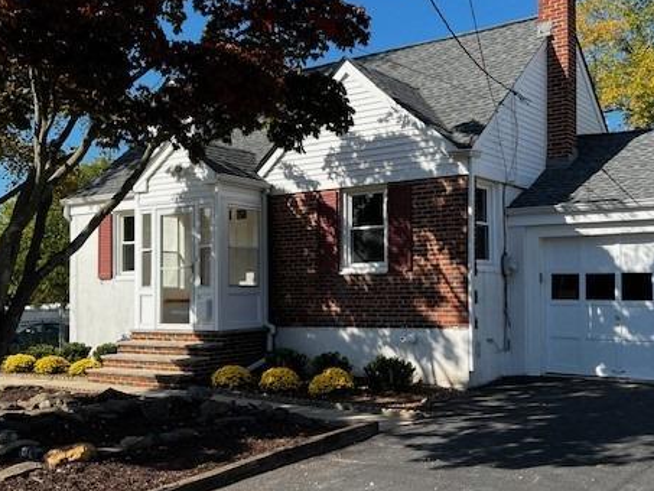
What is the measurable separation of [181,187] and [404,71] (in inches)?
214

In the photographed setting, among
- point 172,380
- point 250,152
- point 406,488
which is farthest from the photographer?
point 250,152

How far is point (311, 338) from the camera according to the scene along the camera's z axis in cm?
1463

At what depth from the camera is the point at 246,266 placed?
15661mm

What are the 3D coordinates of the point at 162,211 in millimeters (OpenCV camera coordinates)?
(-3209, -661, 15371)

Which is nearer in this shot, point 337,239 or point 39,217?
point 39,217

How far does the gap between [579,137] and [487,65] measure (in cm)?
277

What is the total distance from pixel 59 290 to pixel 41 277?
31712mm

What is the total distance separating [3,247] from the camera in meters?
9.12

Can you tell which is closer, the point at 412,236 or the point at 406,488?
the point at 406,488

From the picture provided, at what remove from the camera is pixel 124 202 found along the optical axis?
57.9 feet

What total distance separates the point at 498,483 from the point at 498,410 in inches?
149

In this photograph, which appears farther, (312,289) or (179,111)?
(312,289)

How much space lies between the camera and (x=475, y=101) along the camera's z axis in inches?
558

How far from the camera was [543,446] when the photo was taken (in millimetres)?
8450

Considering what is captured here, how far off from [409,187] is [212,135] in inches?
169

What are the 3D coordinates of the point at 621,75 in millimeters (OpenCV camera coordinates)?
(10533, -6066, 27674)

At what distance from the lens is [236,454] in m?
8.03

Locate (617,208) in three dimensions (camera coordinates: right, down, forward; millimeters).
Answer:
(4889, -621, 12995)

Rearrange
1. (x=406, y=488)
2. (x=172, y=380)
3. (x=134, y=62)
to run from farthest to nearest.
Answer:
(x=172, y=380) > (x=134, y=62) > (x=406, y=488)

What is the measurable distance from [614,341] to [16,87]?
33.0ft

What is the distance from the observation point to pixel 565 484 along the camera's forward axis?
6.88 m

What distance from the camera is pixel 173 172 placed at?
15.1 m
